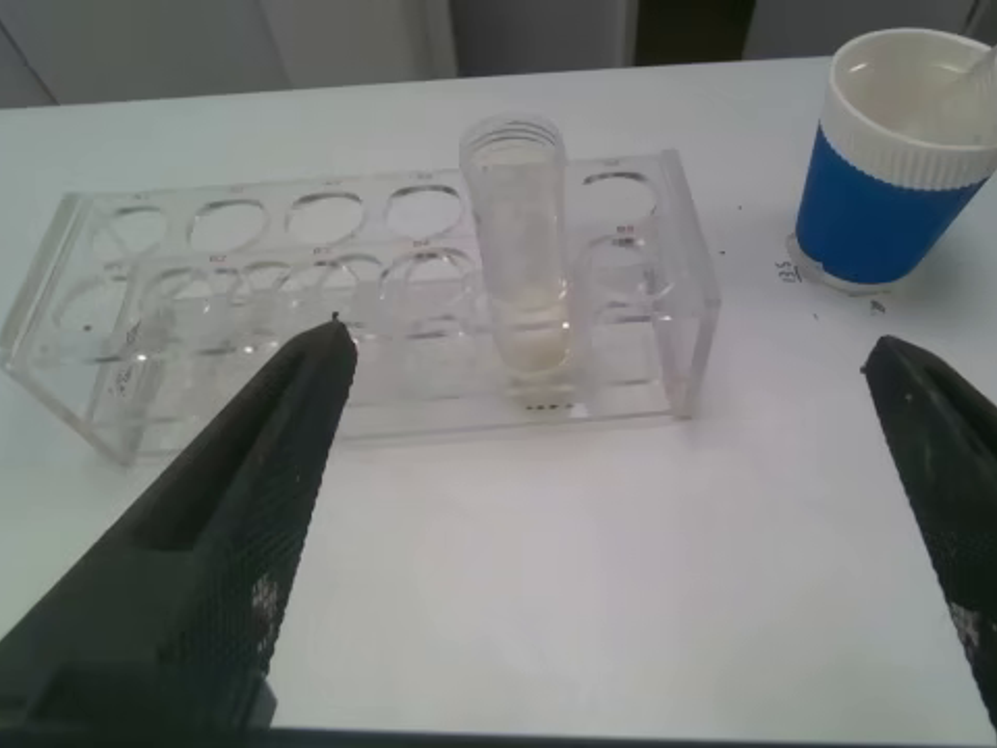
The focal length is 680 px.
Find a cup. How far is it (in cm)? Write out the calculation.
Position in the image: (894, 183)
Edges: (824, 98), (958, 213)
Size in pixels = sqrt((958 - 824)^2 + (213 - 98)^2) = 177 px
Actual size: about 7.2 cm
Depth = focal length * actual size / size in pixels = 680 * 7.2 / 177 = 27.7 cm
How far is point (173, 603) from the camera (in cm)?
6.9
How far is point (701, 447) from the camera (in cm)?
27.1
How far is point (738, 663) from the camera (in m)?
0.227
